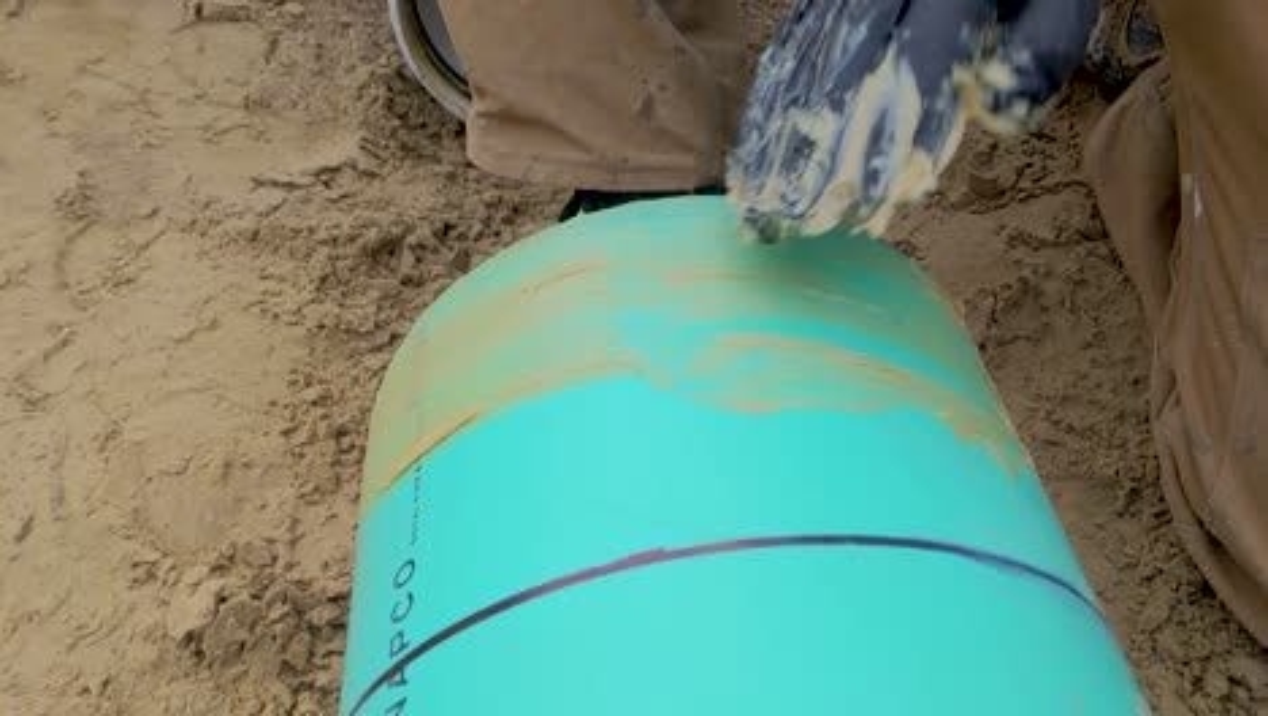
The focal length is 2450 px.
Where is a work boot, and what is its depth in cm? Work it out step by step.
Position in the image: (616, 199)
Endpoints: (564, 207), (724, 188)
Span in the image = sqrt((724 - 564)**2 + (207 - 188)**2) = 161 px
Physical span ~ 10.5 cm
Depth = focal length * physical span / span in the image = 2450 * 10.5 / 161 = 159.8 cm
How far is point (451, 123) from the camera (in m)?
1.85
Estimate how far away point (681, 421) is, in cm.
118.0
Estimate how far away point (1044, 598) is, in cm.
116.8
